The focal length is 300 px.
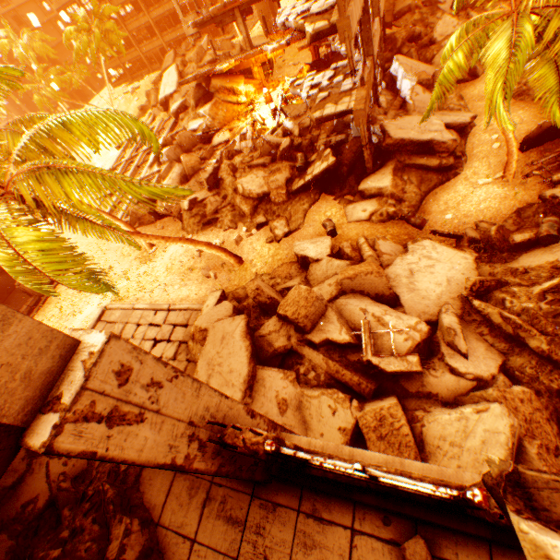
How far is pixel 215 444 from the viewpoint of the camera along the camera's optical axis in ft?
7.84

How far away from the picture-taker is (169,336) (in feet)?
46.5

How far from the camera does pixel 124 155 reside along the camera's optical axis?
33881 mm

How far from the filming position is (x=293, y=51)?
2922cm

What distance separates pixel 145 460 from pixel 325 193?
16.0m

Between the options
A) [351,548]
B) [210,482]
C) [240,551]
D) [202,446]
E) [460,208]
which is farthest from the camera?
[460,208]

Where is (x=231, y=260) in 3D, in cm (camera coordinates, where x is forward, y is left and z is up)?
(1480, 243, 96)

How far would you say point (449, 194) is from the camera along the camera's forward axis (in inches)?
532

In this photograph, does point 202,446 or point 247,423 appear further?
point 247,423

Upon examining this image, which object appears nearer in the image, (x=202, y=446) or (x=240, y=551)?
(x=202, y=446)

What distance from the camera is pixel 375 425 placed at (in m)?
6.87

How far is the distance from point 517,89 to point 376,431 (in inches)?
722

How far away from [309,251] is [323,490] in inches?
415

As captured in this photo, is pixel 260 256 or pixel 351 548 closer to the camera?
pixel 351 548

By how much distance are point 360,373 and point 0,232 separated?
10161mm

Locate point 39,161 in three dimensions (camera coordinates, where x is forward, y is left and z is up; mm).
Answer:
(7667, 6138, 3006)

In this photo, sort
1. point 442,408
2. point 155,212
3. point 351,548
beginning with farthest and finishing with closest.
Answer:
point 155,212, point 442,408, point 351,548

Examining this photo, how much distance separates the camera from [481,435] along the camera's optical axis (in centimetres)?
593

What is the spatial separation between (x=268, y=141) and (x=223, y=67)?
28.4 feet

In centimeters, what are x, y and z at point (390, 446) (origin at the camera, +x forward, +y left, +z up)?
(662, -252, -378)

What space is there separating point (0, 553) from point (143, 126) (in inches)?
404

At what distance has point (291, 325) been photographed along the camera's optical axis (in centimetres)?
951

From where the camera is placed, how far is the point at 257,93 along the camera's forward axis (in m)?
25.8
